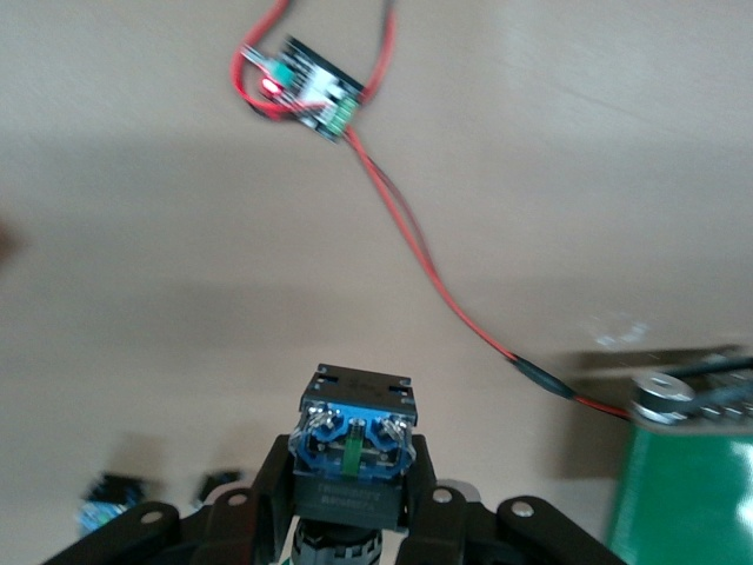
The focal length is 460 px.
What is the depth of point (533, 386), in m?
0.336
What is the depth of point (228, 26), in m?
0.246
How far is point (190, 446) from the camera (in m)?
0.339
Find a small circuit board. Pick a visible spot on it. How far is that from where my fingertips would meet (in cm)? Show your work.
Where the fingertips would meet: at (351, 460), depth ≈ 16.4 cm
Small circuit board: at (301, 77), depth ≈ 24.8 cm
Ahead = object depth − fingertip depth = 24.8 − 16.4 = 8.4 cm
Right of the fingertips ≈ -3.2 cm
Down from the fingertips ≈ -17.7 cm
Distance = √(ahead² + right² + down²) = √(8.4² + (-3.2)² + (-17.7)²) = 19.9 cm
